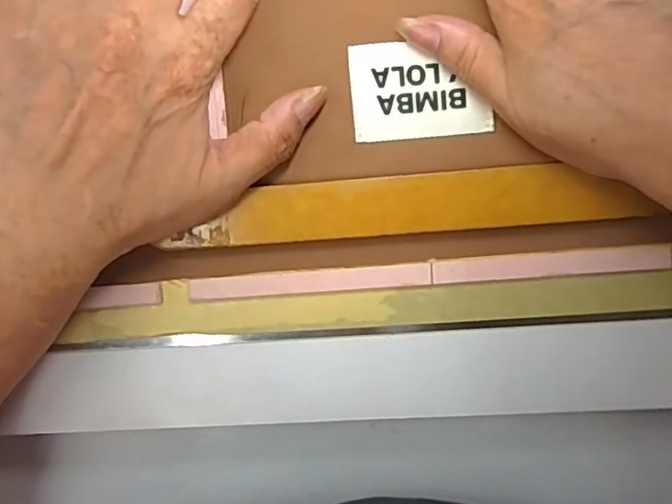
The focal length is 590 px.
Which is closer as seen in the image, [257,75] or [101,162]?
[101,162]

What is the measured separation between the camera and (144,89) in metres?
0.206

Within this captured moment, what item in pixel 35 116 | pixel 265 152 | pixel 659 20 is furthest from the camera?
pixel 265 152

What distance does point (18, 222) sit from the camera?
204 millimetres

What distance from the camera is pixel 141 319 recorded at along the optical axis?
0.887 ft

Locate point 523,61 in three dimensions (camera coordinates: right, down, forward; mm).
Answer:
(68, -69, 213)

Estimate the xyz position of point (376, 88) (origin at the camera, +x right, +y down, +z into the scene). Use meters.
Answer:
(0.018, -0.070, 0.252)

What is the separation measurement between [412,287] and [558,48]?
113 mm

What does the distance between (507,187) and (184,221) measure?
0.135m

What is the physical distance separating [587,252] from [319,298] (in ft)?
0.385

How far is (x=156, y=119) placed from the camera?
0.700 feet

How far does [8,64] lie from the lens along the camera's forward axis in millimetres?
199

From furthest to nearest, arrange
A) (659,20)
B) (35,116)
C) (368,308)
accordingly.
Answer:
(368,308), (35,116), (659,20)

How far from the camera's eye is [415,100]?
253mm

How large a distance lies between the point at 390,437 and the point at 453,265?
9.6cm

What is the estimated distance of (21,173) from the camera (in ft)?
0.664

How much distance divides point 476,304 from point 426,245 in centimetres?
3.4

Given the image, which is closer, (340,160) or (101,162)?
(101,162)

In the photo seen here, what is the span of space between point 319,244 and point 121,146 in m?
0.092

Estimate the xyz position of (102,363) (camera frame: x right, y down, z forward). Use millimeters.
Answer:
(-111, 53, 278)

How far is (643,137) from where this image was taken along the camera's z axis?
195 mm

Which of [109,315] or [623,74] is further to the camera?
[109,315]

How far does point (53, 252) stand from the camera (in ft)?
0.690
